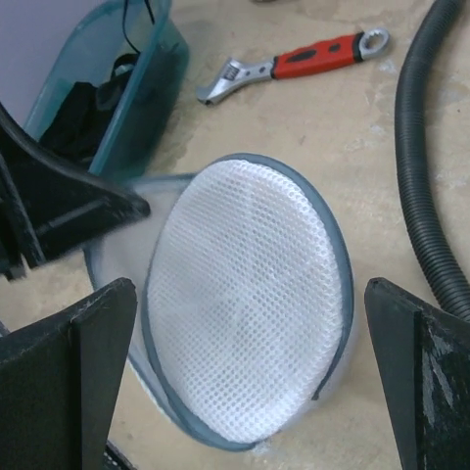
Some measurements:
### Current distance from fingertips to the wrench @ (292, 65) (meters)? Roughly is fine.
0.39

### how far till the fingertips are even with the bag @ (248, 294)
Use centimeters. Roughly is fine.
5

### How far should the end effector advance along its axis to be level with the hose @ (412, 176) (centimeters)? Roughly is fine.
17

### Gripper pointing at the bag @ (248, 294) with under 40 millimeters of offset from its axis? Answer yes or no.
no

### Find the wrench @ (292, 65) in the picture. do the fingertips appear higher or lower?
lower

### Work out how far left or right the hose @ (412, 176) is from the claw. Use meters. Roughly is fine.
right by 0.13

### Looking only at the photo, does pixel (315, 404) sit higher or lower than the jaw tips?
lower

